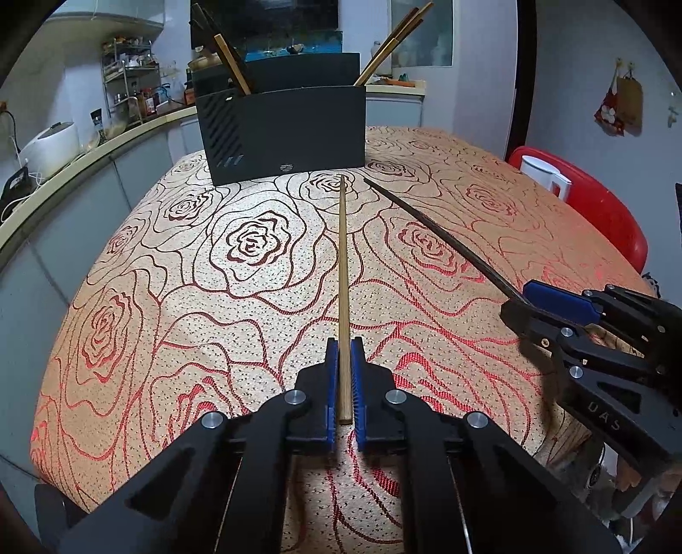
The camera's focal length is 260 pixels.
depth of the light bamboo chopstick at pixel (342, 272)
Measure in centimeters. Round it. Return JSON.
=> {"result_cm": 17}
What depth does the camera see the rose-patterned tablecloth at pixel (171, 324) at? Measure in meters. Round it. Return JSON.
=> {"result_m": 0.14}
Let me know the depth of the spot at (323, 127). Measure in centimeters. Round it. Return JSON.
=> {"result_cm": 28}
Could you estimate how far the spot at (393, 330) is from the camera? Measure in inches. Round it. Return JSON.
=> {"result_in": 6}
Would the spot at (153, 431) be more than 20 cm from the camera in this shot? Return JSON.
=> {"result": false}
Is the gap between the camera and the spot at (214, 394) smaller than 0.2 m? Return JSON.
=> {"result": true}
